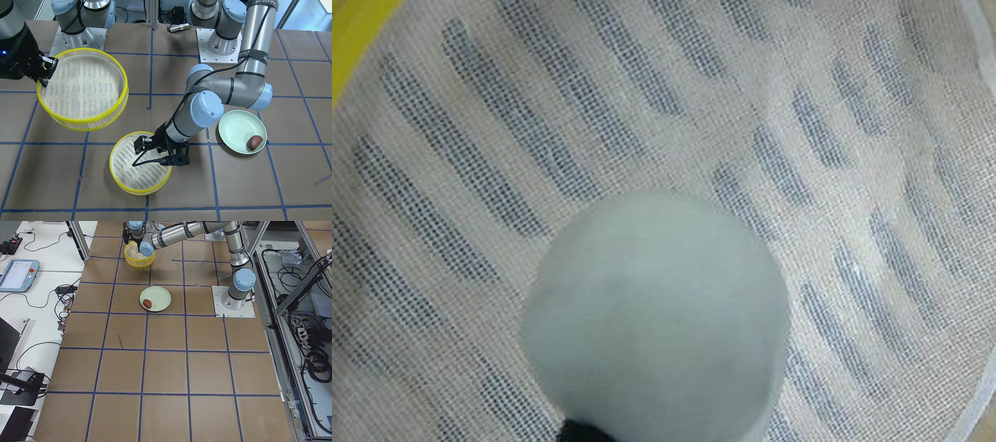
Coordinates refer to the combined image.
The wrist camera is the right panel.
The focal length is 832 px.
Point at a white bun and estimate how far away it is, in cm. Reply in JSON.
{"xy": [662, 358], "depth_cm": 16.8}
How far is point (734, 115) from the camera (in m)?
0.240
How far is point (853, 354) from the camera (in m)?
0.272
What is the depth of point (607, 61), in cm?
22.0
